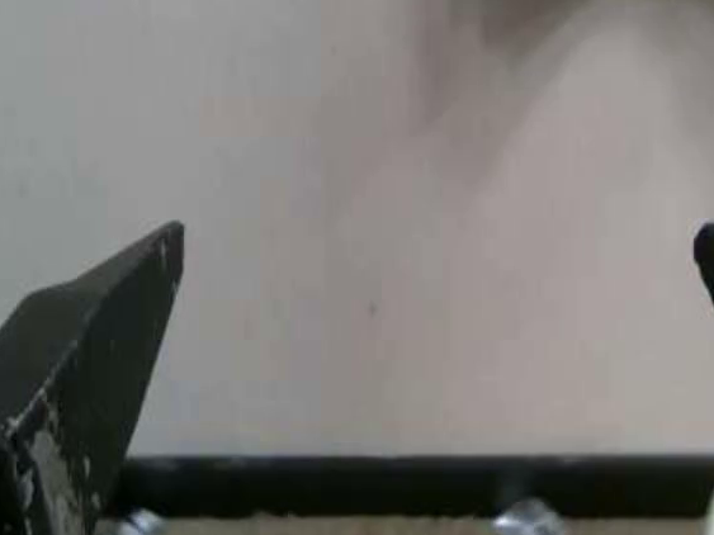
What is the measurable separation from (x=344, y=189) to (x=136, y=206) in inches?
6.17

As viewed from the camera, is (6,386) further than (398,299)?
No

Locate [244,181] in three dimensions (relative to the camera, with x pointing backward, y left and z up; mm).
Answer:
(-460, 82, 47)

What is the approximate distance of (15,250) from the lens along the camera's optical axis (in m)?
0.49

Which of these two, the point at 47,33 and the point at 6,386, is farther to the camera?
the point at 47,33

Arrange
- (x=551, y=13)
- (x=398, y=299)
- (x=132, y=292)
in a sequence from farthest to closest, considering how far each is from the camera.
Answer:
(x=398, y=299) > (x=551, y=13) > (x=132, y=292)

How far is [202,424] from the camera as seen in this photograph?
1.805ft

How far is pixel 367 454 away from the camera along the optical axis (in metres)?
0.56

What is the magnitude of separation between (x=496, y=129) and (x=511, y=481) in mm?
252

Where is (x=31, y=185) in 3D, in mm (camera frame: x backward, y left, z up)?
(-469, 241, 46)

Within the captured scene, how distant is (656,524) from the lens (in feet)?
1.85

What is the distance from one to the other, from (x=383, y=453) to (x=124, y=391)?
0.47 metres

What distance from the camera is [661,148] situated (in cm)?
43.6

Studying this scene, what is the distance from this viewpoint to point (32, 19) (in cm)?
42.1

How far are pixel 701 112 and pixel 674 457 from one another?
0.24 m

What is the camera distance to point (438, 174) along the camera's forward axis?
45.1cm

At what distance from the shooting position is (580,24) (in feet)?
1.33

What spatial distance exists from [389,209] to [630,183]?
17.9 cm

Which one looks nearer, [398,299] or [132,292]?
[132,292]

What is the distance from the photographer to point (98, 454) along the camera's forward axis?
0.09 metres

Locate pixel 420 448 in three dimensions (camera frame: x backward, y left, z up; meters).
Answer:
(-0.553, -0.057, -0.120)

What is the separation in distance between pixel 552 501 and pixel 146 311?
52.2cm

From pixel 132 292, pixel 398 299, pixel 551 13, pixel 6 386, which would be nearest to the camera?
pixel 6 386
